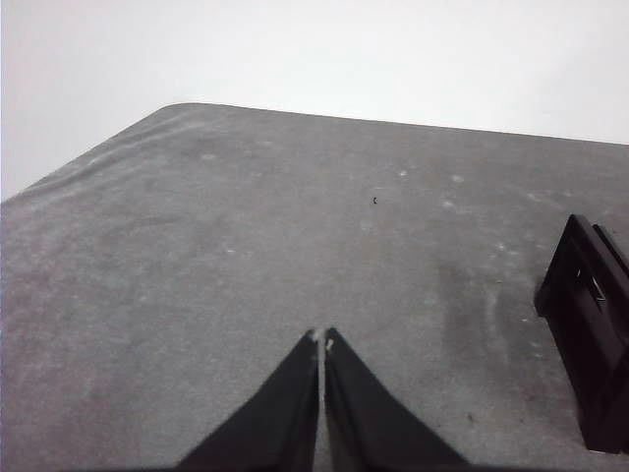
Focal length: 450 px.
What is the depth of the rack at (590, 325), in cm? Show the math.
Physical size ~ 13.2 cm
Edges: (581, 216), (581, 436)
Size in the image = 436 - 216 = 220 px
Depth = focal length * physical size / size in the image = 450 * 13.2 / 220 = 27.0 cm
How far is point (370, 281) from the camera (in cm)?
35.4
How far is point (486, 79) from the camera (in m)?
0.657
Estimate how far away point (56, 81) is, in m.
0.733
